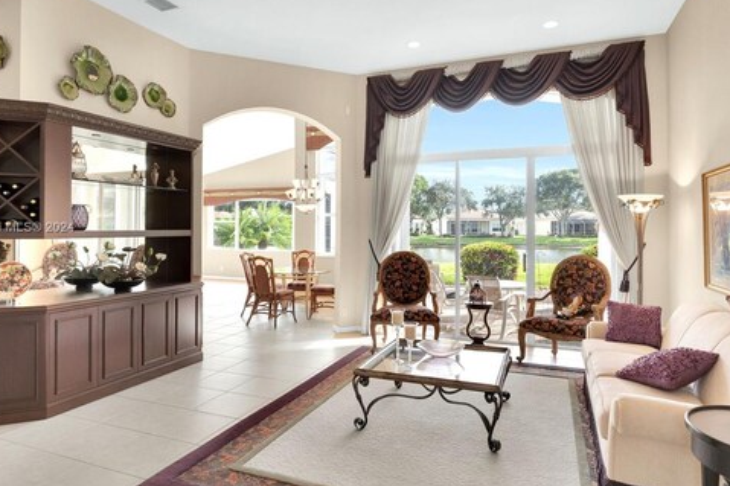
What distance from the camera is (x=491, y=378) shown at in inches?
120

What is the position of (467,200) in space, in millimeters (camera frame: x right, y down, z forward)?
(1349, -569, 6114)

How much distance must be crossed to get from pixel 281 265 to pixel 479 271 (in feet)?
22.0

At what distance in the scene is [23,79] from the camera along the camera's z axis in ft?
12.4

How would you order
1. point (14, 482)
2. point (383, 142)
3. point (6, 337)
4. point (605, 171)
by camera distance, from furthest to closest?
point (383, 142) > point (605, 171) > point (6, 337) > point (14, 482)

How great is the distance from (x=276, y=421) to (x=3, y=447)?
171cm

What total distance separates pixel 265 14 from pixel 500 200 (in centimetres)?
351

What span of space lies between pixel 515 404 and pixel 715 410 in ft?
6.27

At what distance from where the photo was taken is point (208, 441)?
313 cm

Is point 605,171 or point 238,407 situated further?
point 605,171

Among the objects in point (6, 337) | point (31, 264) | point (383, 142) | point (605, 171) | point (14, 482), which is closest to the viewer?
point (14, 482)

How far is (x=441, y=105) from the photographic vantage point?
5763 millimetres

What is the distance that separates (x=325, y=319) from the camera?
24.4 feet

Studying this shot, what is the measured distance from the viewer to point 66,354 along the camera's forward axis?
3576 mm

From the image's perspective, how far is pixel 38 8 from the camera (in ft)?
12.6

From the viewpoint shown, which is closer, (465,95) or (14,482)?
(14,482)

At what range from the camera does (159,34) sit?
4.97m

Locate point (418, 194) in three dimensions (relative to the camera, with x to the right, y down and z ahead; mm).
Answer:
(736, -677, 6372)

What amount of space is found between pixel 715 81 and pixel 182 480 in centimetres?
457

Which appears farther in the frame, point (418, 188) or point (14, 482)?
point (418, 188)

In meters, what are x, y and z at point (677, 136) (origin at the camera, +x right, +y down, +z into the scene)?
(3.10, -1.06, 4.57)

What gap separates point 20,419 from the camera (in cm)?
338

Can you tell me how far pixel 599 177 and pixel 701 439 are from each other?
3.98 meters
